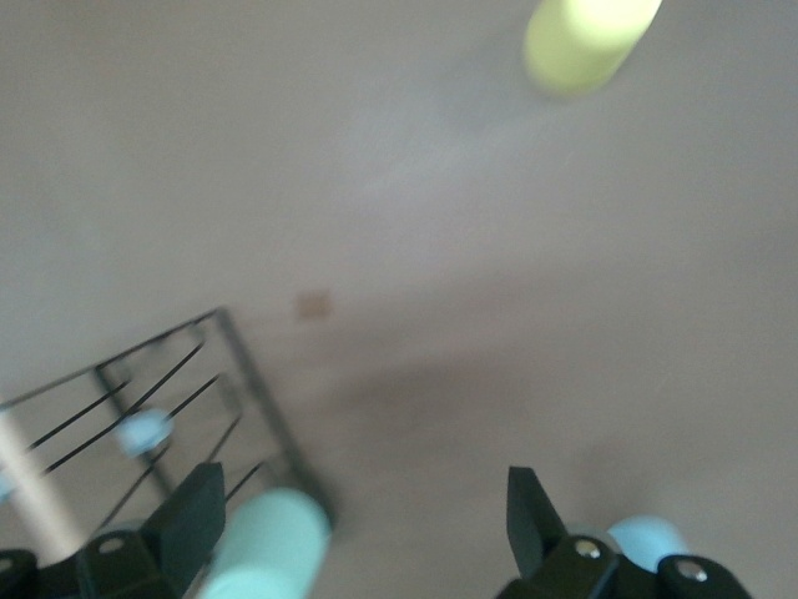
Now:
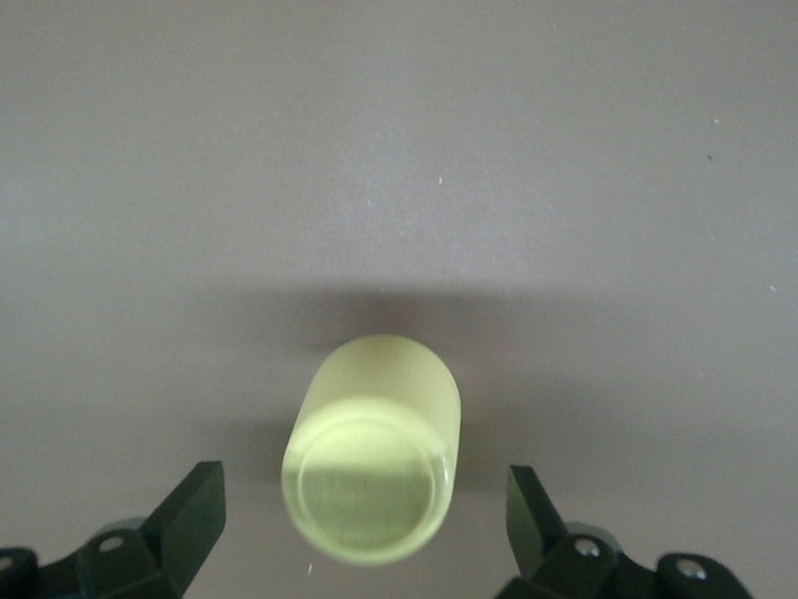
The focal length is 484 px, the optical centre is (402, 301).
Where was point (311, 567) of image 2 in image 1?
[566, 152]
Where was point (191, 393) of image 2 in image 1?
[453, 76]
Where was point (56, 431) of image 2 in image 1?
[381, 138]
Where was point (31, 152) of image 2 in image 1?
out of view
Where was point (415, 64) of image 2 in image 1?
out of view
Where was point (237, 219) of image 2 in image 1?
out of view
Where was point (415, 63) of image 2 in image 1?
out of view
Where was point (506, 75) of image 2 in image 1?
out of view
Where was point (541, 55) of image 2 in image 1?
out of view
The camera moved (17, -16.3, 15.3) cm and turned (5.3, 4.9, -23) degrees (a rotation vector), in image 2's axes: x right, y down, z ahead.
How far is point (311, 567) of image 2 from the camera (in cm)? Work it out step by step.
In image 1: (566, 152)
Lens distortion: small
Without the rotation = (566, 152) rotated by (-5.3, -4.9, 23) degrees = (554, 266)
Disparity in y = 266 - 567 = -301 px
Pixels from centre = 266 - 301 = -35 px
Depth = (focal length * move down - pixels from centre * move ahead) / disparity = (484 * (-16.3) - (-35) * 15.3) / (-301) = (-7889.2 - (-535.5)) / (-301) = -7353.7 / (-301) = 24.4 cm
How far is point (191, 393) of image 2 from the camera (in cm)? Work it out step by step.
In image 1: (453, 76)
Lens distortion: small
Without the rotation = (453, 76) rotated by (-5.3, -4.9, 23) degrees = (483, 157)
Disparity in x = 483 - 191 = 292 px
Pixels from centre = 483 - 402 = 81 px
Depth = (focal length * move right - pixels from centre * move ahead) / disparity = (484 * 17 - 81 * 15.3) / 292 = (8228 - 1239.3) / 292 = 6988.7 / 292 = 23.9 cm
